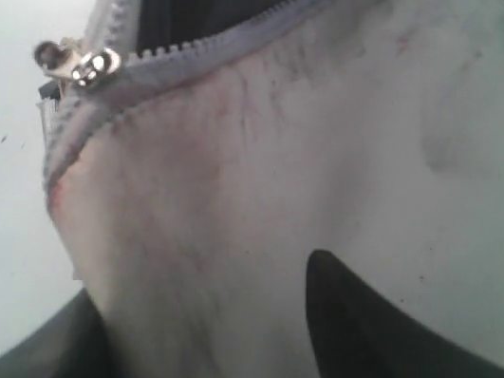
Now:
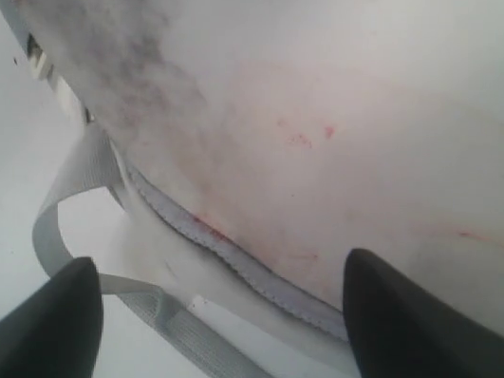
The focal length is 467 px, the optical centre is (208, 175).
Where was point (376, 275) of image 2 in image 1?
on the gripper
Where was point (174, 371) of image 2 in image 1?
out of view
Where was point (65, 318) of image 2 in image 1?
on the gripper
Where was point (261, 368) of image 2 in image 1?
out of view
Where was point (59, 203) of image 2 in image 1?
hidden
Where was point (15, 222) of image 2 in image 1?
hidden
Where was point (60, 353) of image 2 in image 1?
on the gripper
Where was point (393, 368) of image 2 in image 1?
on the gripper
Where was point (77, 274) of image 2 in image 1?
on the gripper
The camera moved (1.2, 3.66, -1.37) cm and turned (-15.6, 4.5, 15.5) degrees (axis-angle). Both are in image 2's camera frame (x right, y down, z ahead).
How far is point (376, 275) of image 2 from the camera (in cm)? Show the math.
Same point in image 1: it moves with the camera, so can't triangulate
Depth: about 10.0 cm
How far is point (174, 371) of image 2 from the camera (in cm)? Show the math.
Same point in image 1: out of view, so can't triangulate
Depth: about 25.2 cm
